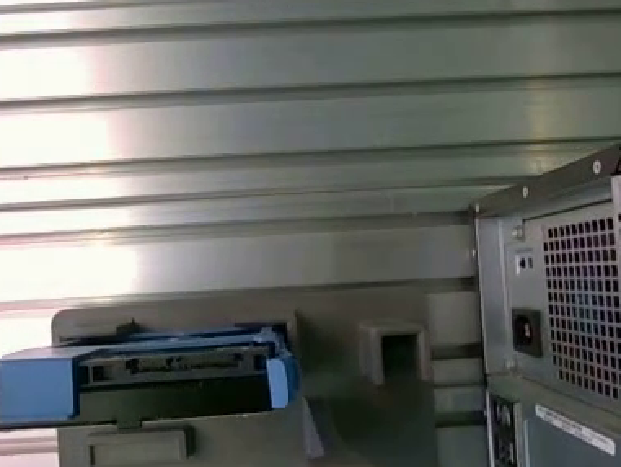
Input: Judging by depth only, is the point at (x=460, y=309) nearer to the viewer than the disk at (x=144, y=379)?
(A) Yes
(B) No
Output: (B) No
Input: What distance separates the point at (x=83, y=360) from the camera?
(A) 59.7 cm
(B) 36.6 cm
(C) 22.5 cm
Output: (C) 22.5 cm
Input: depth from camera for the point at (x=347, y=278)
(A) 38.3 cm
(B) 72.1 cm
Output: (A) 38.3 cm
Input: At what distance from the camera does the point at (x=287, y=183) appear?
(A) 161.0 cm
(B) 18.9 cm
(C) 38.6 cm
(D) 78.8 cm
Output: (C) 38.6 cm
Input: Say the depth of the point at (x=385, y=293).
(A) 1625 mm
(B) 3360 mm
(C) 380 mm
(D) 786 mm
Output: (C) 380 mm
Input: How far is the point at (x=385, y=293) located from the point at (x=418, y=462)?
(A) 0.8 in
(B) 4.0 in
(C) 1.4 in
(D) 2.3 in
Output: (B) 4.0 in
